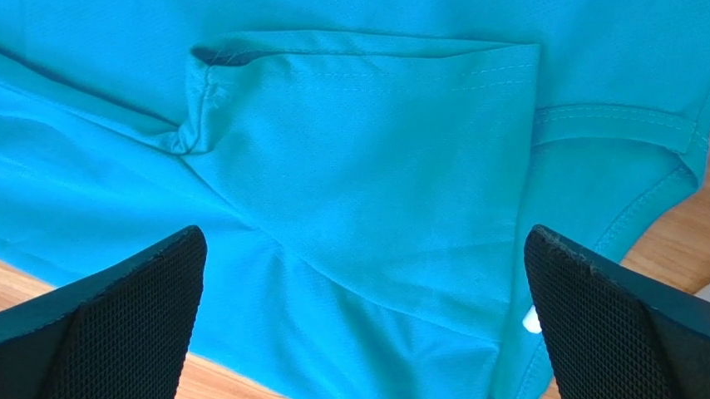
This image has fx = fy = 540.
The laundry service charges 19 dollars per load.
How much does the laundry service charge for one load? 19 dollars
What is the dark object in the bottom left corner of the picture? It is a black, ridged finger of the gripper.
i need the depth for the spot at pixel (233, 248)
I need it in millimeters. 267 mm.
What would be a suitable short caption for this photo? Gripper above crumpled blue fabric
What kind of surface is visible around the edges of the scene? A light wood-look surface
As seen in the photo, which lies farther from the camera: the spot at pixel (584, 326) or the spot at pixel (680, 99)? The spot at pixel (680, 99).
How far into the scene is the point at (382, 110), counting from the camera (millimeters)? 233 mm.
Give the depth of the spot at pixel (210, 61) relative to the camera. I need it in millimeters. 234 mm.
